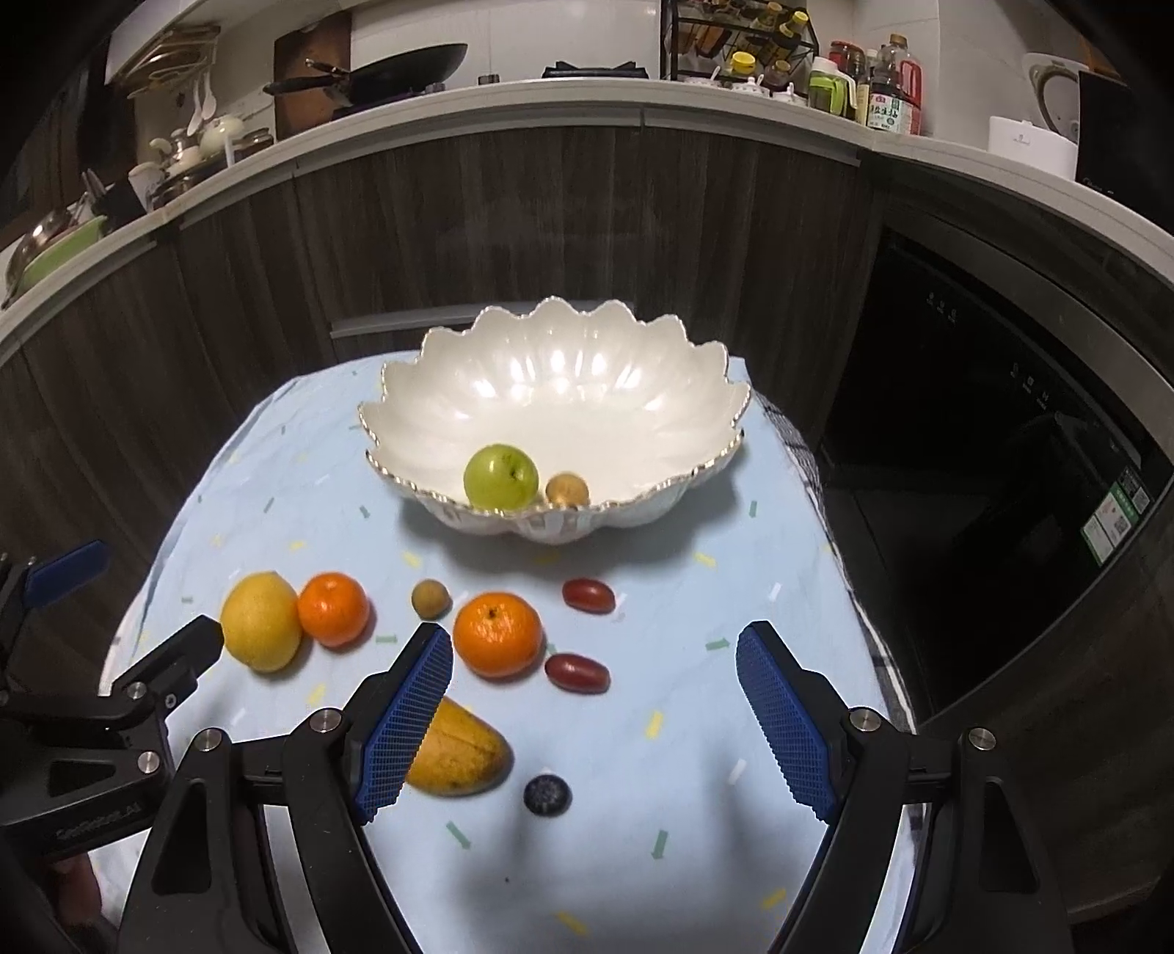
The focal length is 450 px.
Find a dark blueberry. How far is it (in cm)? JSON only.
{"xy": [548, 796], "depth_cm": 17.4}
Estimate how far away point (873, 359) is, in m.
0.619
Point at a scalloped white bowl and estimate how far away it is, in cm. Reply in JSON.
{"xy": [605, 395], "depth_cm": 40.3}
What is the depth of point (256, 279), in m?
0.614
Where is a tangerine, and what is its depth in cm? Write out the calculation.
Pixel: (499, 627)
Opposite edges: (470, 600), (526, 668)
Apparent span = √((526 - 470)² + (668 - 600)²) = 88 px
Real span ≈ 4.5 cm
Distance from the camera = focal length · real span / apparent span = 450 · 4.5 / 88 = 23.0 cm
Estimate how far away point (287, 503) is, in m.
0.312
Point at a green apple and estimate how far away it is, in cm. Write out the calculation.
Pixel: (499, 475)
Opposite edges: (463, 477), (538, 477)
Apparent span = 538 - 463 = 75 px
Real span ≈ 4.8 cm
Distance from the camera = focal length · real span / apparent span = 450 · 4.8 / 75 = 28.8 cm
